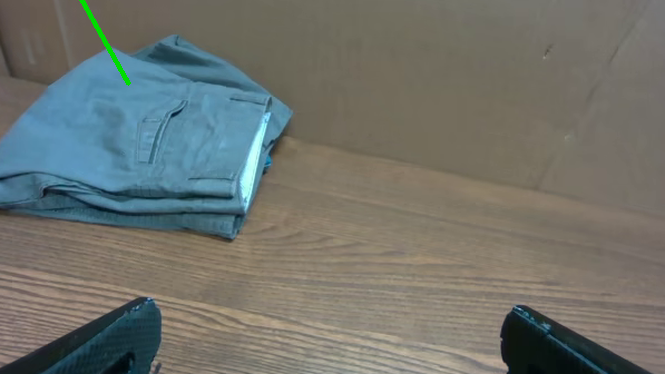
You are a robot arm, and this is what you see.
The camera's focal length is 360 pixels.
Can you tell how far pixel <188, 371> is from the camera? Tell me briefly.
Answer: 24.1 cm, roughly.
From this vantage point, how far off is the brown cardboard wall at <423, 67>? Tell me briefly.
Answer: I'd estimate 54.4 cm.
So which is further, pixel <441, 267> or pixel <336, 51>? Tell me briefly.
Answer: The more distant is pixel <336, 51>.
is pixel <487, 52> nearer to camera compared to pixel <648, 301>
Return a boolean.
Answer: False
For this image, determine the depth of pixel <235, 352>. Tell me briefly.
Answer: It's 26.0 cm away.
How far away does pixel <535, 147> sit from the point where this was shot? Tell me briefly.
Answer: That's 59.8 cm.
